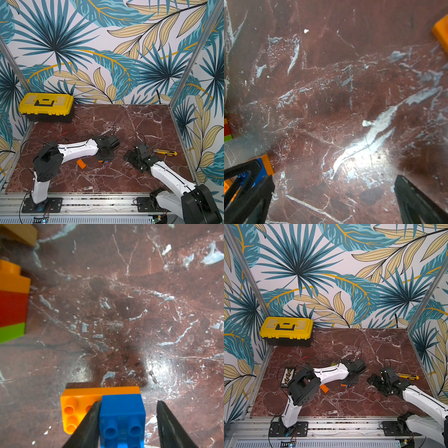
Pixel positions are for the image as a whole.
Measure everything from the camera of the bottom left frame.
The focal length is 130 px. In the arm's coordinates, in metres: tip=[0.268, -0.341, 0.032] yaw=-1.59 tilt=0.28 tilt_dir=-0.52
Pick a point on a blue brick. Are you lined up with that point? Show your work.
Blue brick: pixel (122, 418)
Where the gripper would land: (128, 406)
Error right in the image ≈ -0.005 m
Error up in the image ≈ 0.002 m
Image right, in the arm's axes = (cos(yaw), sin(yaw)) = (cos(-1.59), sin(-1.59)) = (-0.019, -1.000)
Image up, in the arm's axes = (-sin(yaw), cos(yaw)) = (1.000, -0.019)
Move = error right × image right + error up × image up = -0.005 × (-0.019, -1.000) + 0.002 × (1.000, -0.019) = (0.002, 0.005) m
Goal = tip + move = (0.268, -0.341) + (0.002, 0.005) = (0.270, -0.336) m
Length of the move = √(0.002² + 0.005²) = 0.005 m
Lined up (within 0.02 m)? 0.005 < 0.02, so yes
